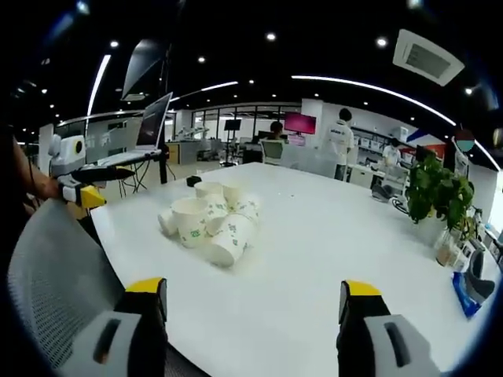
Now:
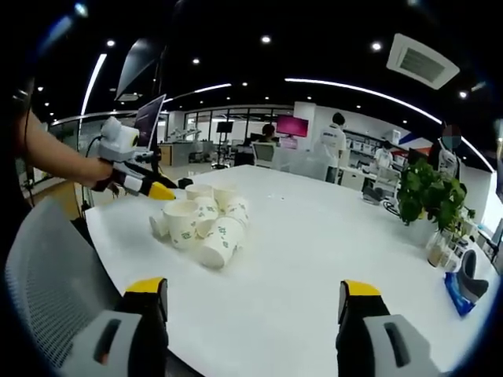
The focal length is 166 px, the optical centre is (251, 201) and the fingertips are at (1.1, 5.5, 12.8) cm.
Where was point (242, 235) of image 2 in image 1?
[252, 232]
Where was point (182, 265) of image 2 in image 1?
[191, 263]
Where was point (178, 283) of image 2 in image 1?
[186, 282]
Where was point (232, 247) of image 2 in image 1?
[242, 244]
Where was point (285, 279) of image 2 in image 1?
[295, 277]
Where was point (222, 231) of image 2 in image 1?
[232, 228]
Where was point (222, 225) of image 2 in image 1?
[232, 223]
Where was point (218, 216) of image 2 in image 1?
[228, 213]
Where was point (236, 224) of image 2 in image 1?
[246, 221]
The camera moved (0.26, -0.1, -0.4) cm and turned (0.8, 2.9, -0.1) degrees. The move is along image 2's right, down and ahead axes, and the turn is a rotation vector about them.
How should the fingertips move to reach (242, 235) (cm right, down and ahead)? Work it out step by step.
Match in image 1: (252, 232)
Lens distortion: small
Corrected for the turn = (252, 232) rotated by (-0.8, -2.9, 0.1) degrees = (244, 234)
Parallax in x = 244 − 242 = 2 px, too small to triangulate
Depth by eye ≈ 31.6 cm
Right of the camera = (x − centre x) × depth ÷ focal length = (242 − 251) × 31.6 ÷ 166 = -1.7 cm
Down from the camera = (y − centre y) × depth ÷ focal length = (235 − 201) × 31.6 ÷ 166 = 6.5 cm
From the fingertips = (right, down, depth) − fingertips = (-1.7, 6.5, 31.6) − (1.1, 5.5, 12.8) = (-2.8, 1.0, 18.8) cm
Would closing now pinch that exact spot? no
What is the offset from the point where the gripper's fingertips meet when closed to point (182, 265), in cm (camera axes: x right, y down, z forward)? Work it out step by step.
Match in image 1: (191, 263)
Lens distortion: too large to triangulate
Depth by eye ≈ 26.6 cm
Right of the camera ≈ -12.5 cm
Down from the camera ≈ 11.5 cm
From the fingertips = (right, down, depth) − fingertips = (-12.5, 11.5, 26.6) − (1.1, 5.5, 12.8) = (-13.6, 6.0, 13.8) cm
Would closing now pinch that exact spot? no
